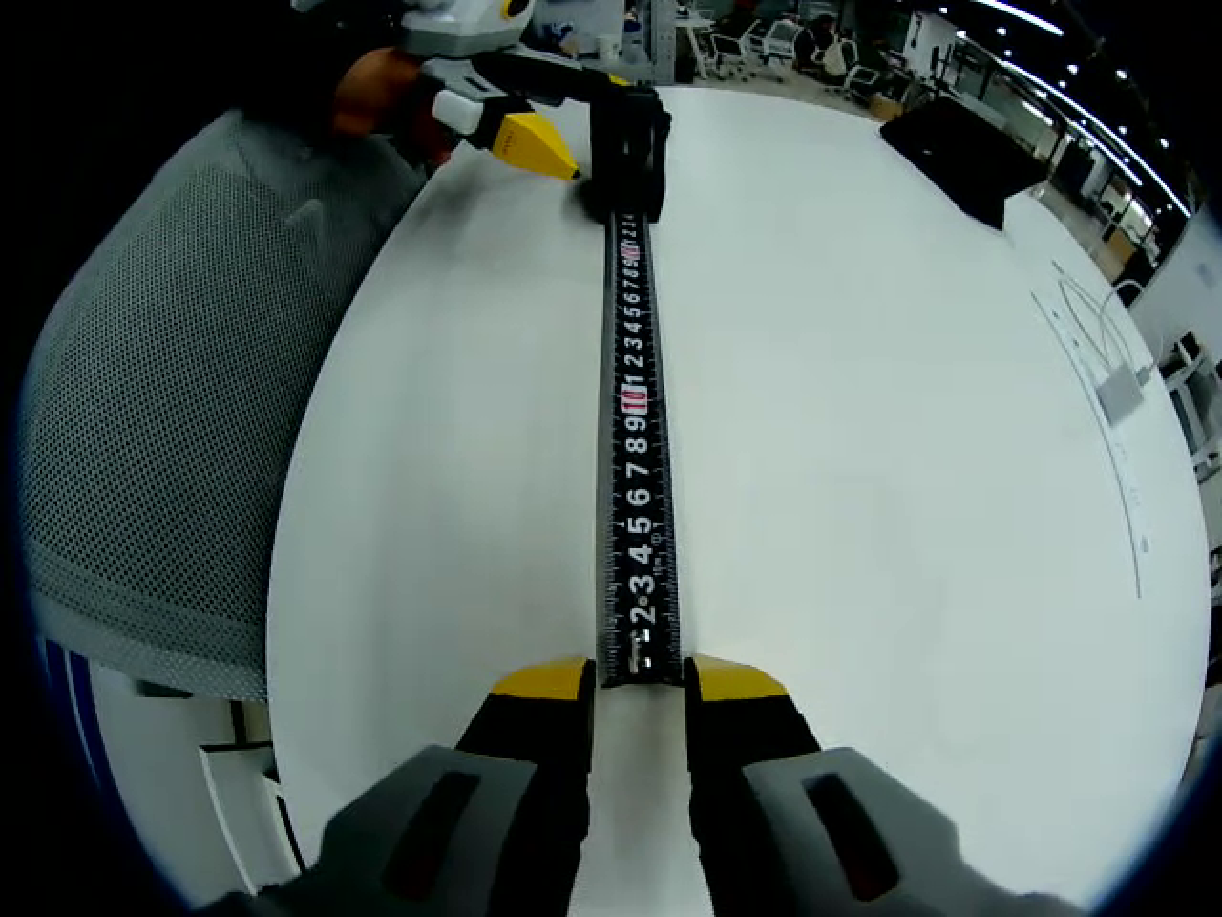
- width of the tape measure near (638, 635) in scene: 2.3 cm
